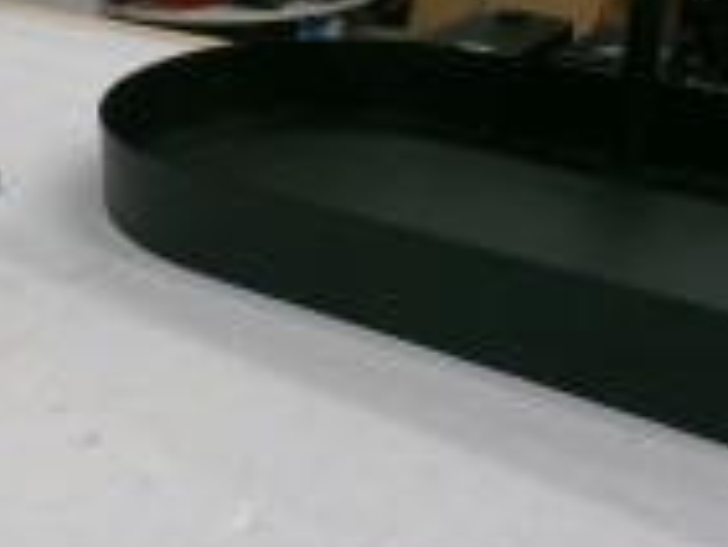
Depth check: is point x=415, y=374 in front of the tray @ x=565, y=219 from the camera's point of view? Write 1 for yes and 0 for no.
1

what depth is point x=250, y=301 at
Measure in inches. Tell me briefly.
Measured from the camera, point x=250, y=301 is 11.4 in away.

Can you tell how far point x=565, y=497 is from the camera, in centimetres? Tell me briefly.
The distance from the camera to point x=565, y=497 is 21.9 cm.

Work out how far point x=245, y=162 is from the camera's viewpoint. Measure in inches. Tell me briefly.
Measured from the camera, point x=245, y=162 is 15.0 in away.

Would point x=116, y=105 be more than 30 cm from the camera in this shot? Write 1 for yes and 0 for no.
1

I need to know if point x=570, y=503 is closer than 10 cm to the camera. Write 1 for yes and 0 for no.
0

